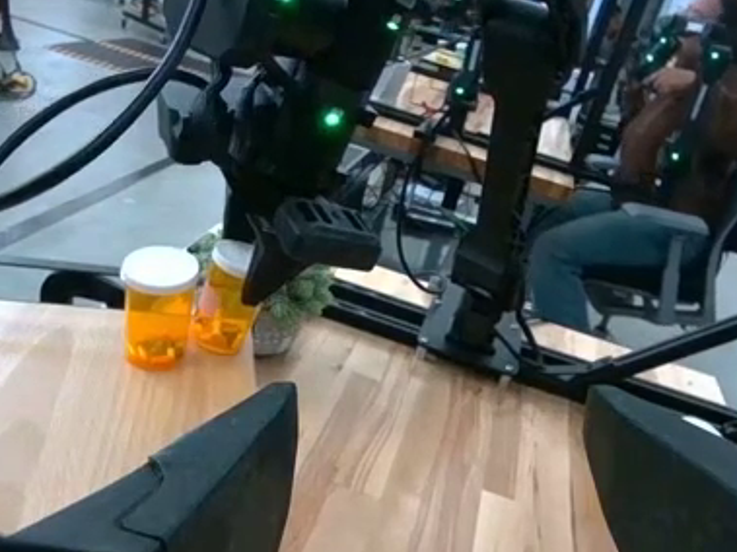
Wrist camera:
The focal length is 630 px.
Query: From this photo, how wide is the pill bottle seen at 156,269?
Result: 1.6in
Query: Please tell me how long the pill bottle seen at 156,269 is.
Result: 3.1in
